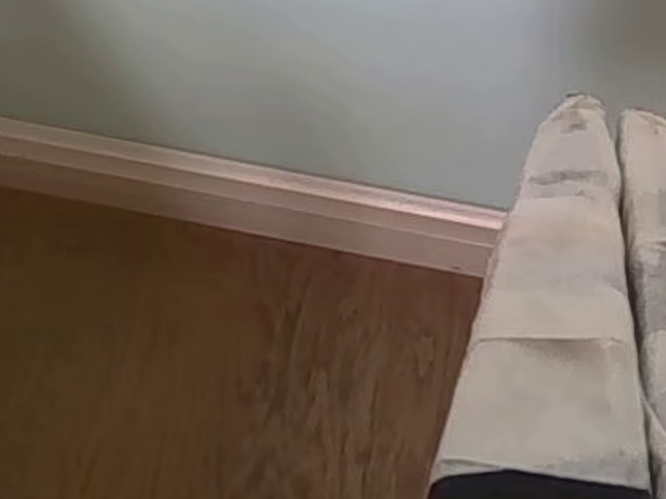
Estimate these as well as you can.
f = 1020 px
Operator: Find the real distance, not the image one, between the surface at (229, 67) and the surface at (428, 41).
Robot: About 14.5 centimeters.
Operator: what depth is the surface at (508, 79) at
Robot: About 57.1 centimeters.
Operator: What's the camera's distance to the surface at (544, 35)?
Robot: About 52.2 centimeters.
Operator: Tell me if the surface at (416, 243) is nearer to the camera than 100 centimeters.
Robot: Yes.
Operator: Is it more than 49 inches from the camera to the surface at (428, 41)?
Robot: No.
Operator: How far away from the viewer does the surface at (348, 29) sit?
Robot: About 56.7 centimeters.
